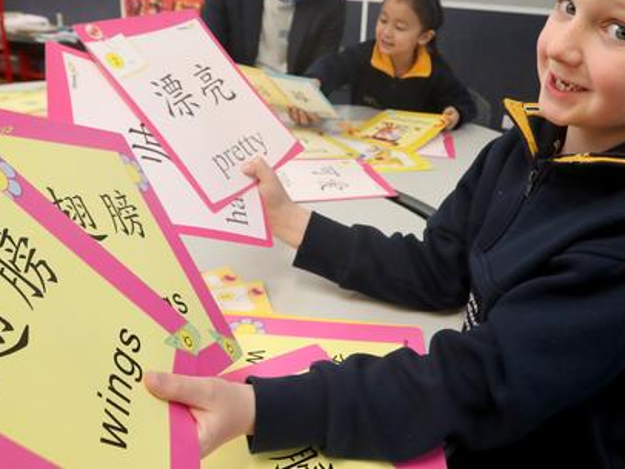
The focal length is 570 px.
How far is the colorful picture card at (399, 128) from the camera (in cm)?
145.9
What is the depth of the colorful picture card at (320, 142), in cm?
131.8
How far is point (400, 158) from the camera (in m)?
1.267
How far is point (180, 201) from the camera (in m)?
0.716
